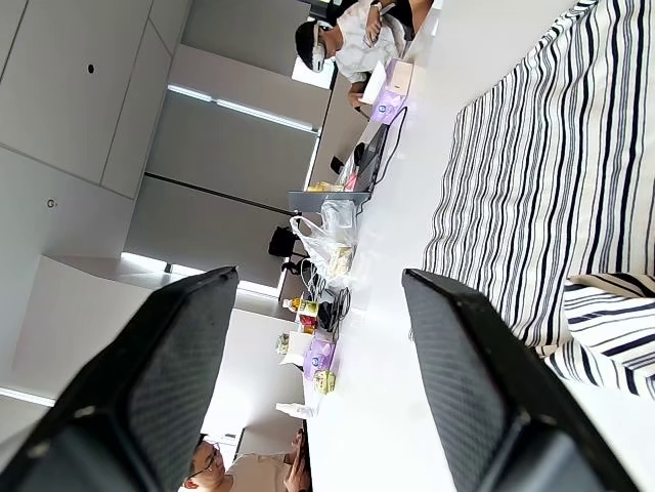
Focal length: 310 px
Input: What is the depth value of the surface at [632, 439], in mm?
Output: 142 mm
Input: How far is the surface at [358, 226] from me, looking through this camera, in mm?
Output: 983 mm
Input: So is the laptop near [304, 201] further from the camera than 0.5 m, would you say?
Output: yes
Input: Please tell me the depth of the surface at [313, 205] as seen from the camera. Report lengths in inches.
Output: 39.5 in
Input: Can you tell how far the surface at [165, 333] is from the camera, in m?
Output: 0.062 m
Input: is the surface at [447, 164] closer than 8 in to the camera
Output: no
